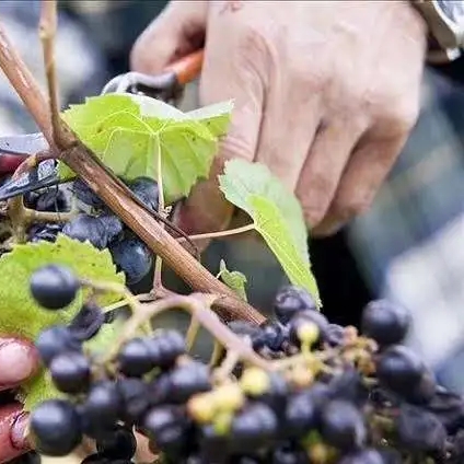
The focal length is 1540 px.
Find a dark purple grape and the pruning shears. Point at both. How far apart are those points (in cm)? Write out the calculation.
Dark purple grape: at (55, 428), depth ≈ 37.6 cm
Pruning shears: at (38, 143), depth ≈ 48.7 cm
Gap in the image plane ≈ 7.6 cm
Depth gap = 48.7 − 37.6 = 11.1 cm
Total distance = √(gap in the image plane² + depth gap²) = √(7.6² + 11.1²) = 13.5 cm
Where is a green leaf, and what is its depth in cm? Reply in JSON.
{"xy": [149, 138], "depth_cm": 49.3}
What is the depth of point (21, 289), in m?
0.442
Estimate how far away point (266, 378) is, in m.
0.365
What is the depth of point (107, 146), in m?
0.486
